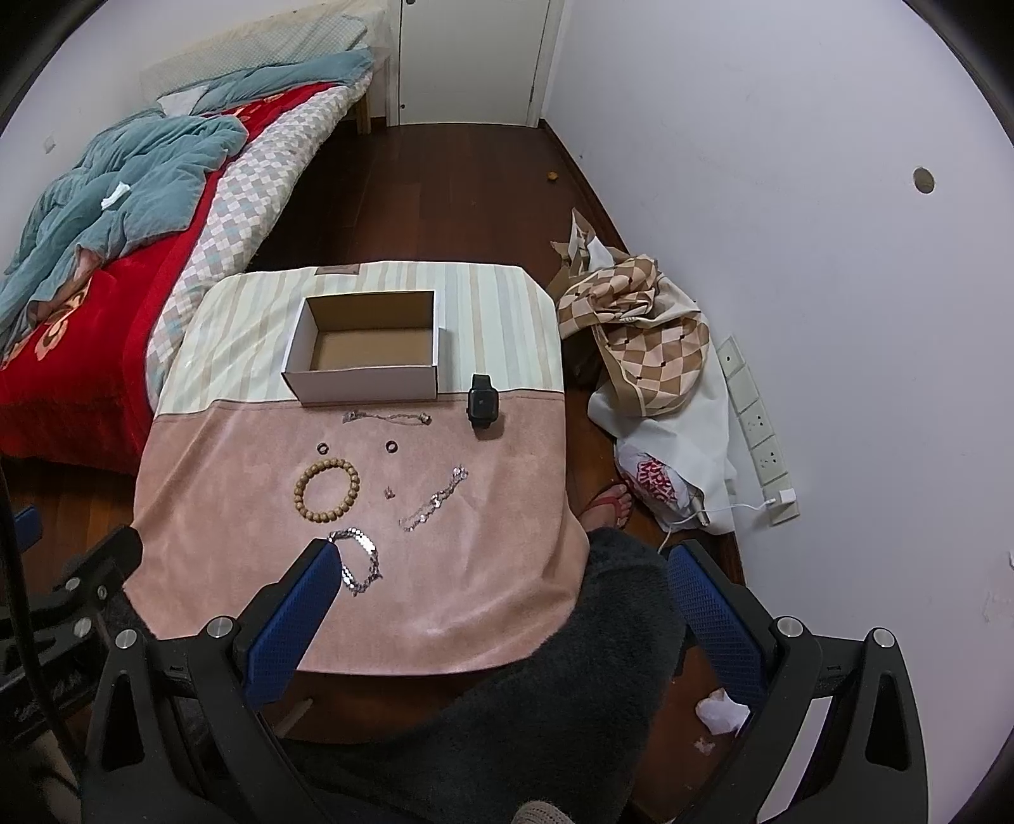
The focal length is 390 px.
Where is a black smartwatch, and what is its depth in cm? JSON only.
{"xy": [483, 399], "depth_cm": 43.8}
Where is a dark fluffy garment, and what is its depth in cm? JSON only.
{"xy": [554, 727], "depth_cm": 26.5}
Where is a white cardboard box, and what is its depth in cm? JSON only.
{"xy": [357, 347], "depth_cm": 50.2}
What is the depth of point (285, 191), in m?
0.727
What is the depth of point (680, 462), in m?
0.774
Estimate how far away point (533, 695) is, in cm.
29.5
